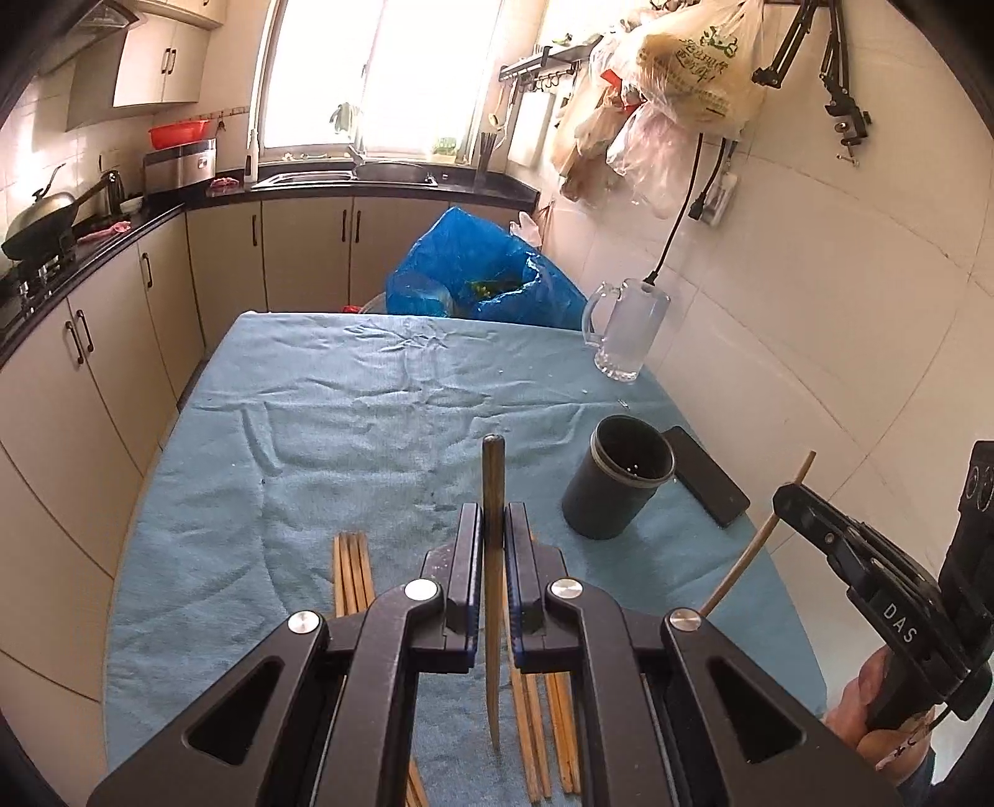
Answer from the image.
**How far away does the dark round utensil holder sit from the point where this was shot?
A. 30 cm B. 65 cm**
A

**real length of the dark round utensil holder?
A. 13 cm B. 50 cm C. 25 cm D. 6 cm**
A

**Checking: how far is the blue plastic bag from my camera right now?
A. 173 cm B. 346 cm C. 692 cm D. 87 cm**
D

